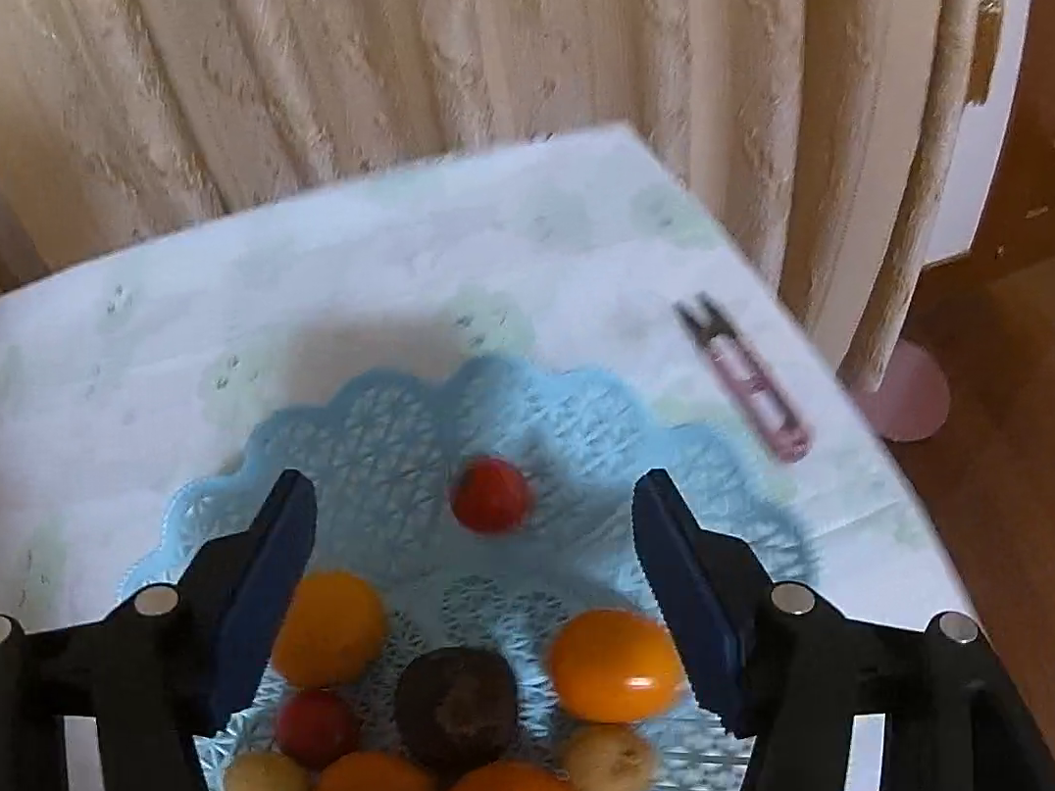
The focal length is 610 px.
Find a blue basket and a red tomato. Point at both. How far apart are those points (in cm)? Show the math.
Blue basket: pixel (378, 432), depth: about 21.1 cm
Red tomato: pixel (491, 493), depth: about 20.0 cm
Gap across the image: about 4.4 cm
Depth gap = 21.1 - 20.0 = 1.1 cm
Total distance = sqrt(gap across the image^2 + depth gap^2) = sqrt(4.4^2 + 1.1^2) = 4.5 cm
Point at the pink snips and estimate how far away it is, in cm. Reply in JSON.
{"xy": [756, 388], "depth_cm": 24.1}
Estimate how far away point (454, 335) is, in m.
0.299
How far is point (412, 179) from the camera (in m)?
0.405
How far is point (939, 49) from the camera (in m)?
0.508
